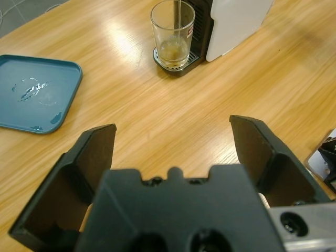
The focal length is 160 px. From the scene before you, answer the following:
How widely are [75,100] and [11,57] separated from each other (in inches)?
8.40

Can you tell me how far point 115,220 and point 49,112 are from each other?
0.36 m

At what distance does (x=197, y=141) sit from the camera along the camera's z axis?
0.969 ft

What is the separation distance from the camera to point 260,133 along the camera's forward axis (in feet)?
0.28

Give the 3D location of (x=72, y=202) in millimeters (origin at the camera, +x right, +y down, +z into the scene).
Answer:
(-49, 33, 77)

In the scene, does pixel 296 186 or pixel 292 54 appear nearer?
pixel 296 186

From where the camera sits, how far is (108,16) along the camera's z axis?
40.3 centimetres

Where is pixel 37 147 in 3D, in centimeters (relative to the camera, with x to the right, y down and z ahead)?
(-25.2, 2.2, 29.1)

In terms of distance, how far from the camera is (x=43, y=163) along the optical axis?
0.924 ft

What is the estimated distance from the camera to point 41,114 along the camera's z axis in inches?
12.24

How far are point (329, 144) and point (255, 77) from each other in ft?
0.61

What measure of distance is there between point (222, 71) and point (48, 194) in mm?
370

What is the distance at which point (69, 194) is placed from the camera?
2.94 inches

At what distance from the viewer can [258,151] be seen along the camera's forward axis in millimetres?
87

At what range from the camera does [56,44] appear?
14.69 inches

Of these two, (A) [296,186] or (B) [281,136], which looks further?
(B) [281,136]

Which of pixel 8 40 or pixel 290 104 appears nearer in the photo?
pixel 290 104
